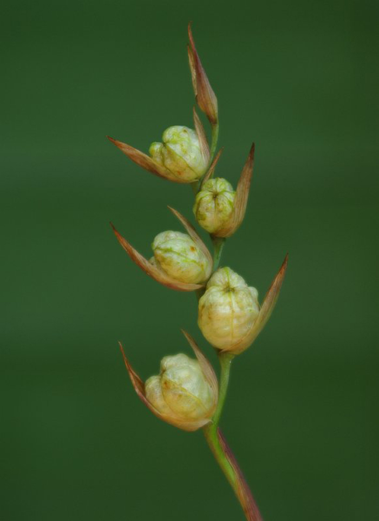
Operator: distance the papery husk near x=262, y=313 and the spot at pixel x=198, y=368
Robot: approx. 1.4 centimeters
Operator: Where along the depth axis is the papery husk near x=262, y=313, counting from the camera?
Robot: approx. 17.8 centimeters
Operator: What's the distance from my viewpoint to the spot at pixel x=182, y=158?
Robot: approx. 18.2 centimeters
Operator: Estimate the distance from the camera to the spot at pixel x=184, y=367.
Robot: approx. 18.1 centimeters
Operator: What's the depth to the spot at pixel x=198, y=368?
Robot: approx. 18.3 centimeters
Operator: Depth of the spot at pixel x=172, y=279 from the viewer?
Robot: approx. 18.0 centimeters
